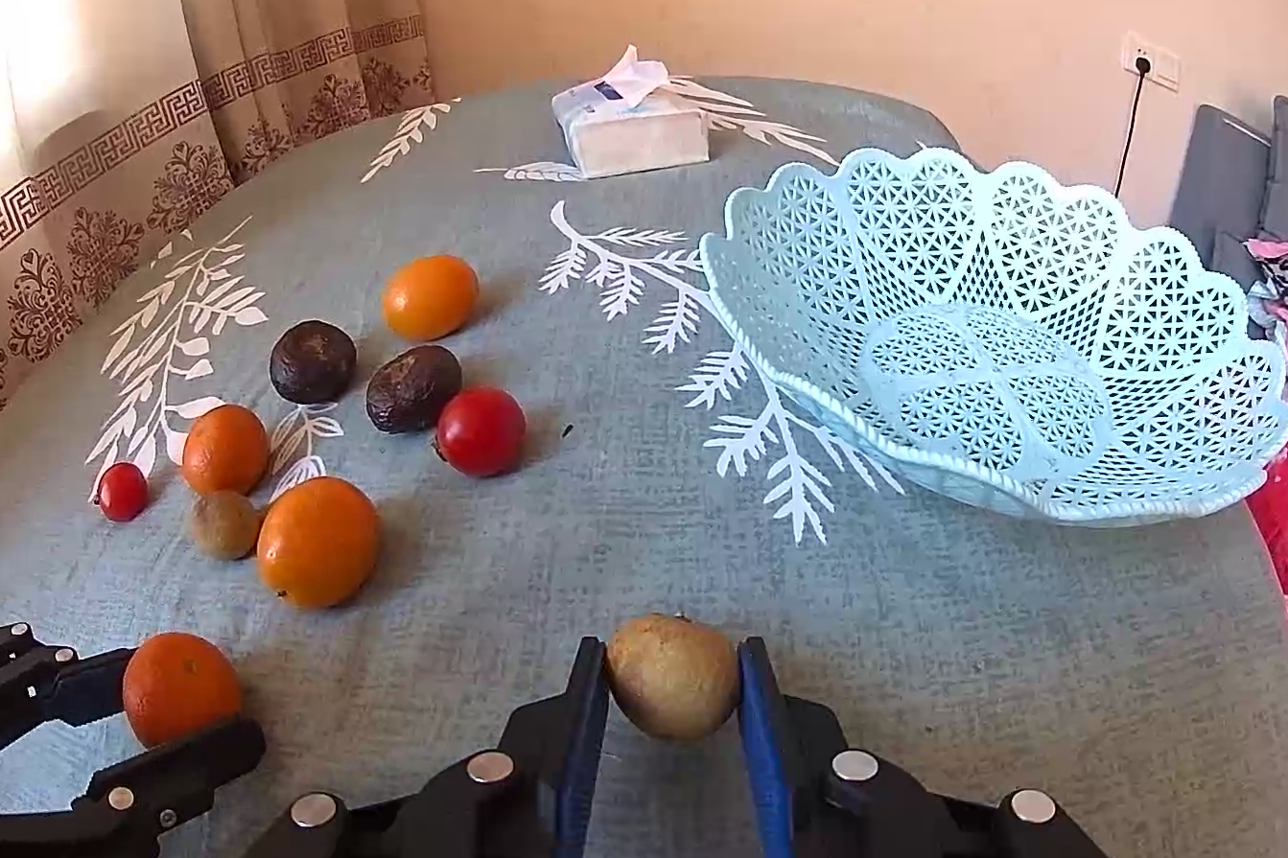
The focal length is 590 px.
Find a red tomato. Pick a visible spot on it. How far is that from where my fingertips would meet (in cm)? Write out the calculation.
Where the fingertips would meet: at (670, 673), depth ≈ 12.9 cm
Red tomato: at (479, 437), depth ≈ 17.8 cm
Ahead = object depth − fingertip depth = 17.8 − 12.9 = 4.9 cm
Right of the fingertips ≈ -6.0 cm
Down from the fingertips ≈ -5.9 cm
Total distance = √(ahead² + right² + down²) = √(4.9² + (-6.0)² + (-5.9)²) = 9.7 cm
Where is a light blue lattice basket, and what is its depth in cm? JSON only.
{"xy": [1033, 355], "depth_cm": 20.2}
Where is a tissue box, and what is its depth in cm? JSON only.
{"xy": [612, 138], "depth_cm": 33.3}
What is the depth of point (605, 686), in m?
0.12
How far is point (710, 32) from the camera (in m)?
0.84
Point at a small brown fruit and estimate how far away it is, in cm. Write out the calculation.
Position in the image: (670, 666)
Opposite edges: (609, 677), (738, 677)
Size in pixels = 738 − 609 = 129 px
Actual size ≈ 2.5 cm
Distance = focal length × actual size ÷ size in pixels = 590 × 2.5 ÷ 129 = 11.4 cm
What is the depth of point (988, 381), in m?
0.20
